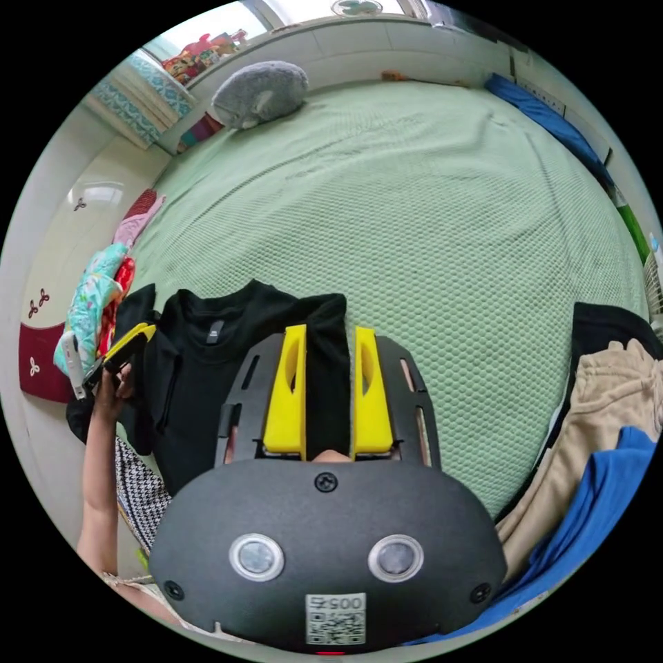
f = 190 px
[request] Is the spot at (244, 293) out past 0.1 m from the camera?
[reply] yes
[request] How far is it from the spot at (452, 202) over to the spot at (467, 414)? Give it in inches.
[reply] 9.4
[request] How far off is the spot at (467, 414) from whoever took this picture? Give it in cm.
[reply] 13.9
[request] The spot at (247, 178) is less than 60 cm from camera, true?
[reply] yes
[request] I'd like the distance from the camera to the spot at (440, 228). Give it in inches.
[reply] 6.9
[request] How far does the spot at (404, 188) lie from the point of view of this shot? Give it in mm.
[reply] 200
